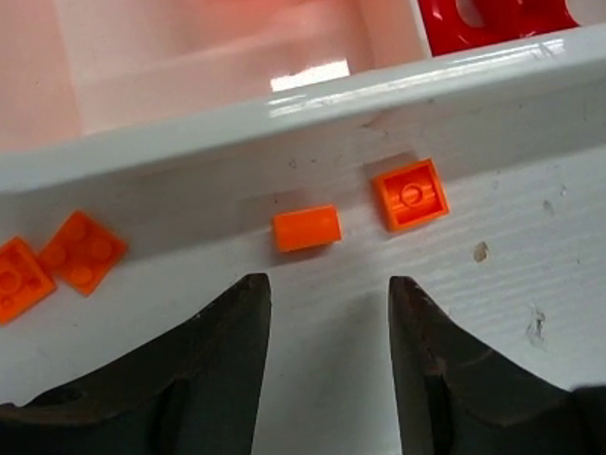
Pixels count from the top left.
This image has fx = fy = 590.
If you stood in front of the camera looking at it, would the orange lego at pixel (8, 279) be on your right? Yes.
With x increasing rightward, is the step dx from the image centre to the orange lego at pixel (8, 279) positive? No.
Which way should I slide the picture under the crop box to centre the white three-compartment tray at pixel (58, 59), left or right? Right.
